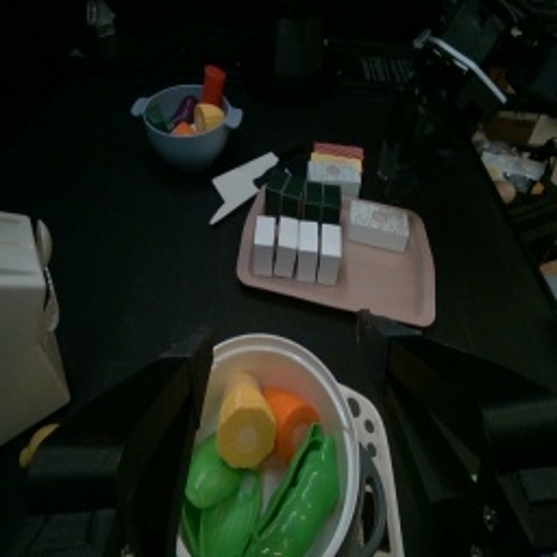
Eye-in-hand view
Lengthwise, the plain rice block at (377, 225) comes in at around 3.1 inches.
